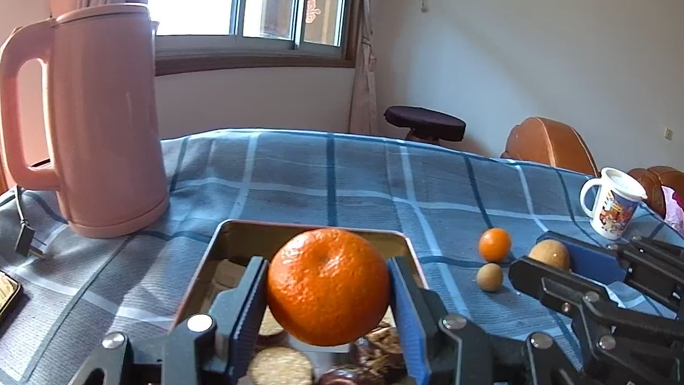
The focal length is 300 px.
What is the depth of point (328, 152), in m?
0.401
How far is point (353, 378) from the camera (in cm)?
12.7
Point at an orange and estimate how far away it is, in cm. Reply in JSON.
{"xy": [329, 287], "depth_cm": 9.6}
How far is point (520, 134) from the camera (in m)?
1.575
